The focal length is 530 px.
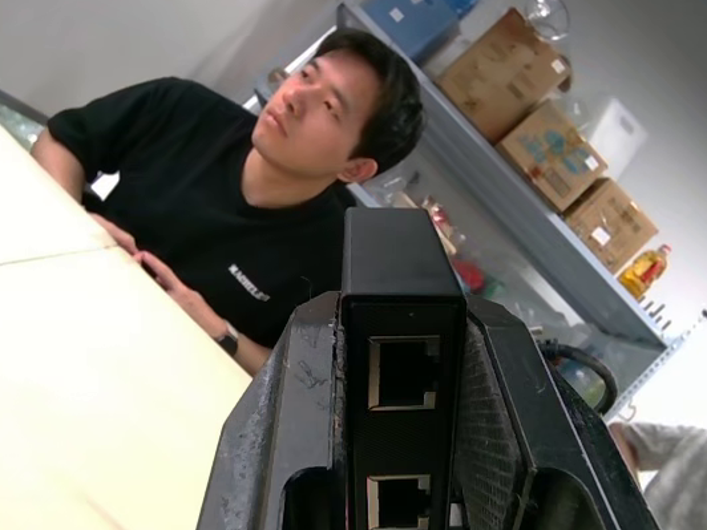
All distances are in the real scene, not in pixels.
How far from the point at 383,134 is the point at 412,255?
0.727 m

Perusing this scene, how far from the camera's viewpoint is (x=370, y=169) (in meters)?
0.832

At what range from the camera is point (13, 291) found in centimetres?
40.4

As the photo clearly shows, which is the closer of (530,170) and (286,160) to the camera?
(286,160)

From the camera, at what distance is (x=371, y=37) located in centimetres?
79.3

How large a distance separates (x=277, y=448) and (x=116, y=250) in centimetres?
72.6

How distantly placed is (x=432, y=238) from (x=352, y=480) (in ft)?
0.157

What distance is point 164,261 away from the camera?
0.852 metres

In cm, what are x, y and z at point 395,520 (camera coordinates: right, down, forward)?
(0.8, 4.7, 9.7)

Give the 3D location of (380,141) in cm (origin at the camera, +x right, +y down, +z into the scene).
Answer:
(4.0, -18.8, 80.2)

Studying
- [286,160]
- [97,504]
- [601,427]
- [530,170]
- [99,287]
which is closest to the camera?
[601,427]

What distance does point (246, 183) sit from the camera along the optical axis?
857mm

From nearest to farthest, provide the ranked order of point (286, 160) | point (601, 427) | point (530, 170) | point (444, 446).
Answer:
point (601, 427), point (444, 446), point (286, 160), point (530, 170)

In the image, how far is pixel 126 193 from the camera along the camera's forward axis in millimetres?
863

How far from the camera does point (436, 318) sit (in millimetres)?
83

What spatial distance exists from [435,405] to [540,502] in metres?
0.028

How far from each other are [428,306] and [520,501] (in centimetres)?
3.1

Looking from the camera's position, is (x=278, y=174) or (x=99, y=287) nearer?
(x=99, y=287)

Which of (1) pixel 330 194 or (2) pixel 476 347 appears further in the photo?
(1) pixel 330 194

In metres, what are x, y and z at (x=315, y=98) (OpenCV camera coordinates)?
(-0.054, -0.237, 0.749)

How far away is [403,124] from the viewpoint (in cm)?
80.5

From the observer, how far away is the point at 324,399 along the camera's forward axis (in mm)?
65

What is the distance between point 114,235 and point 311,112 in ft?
1.071
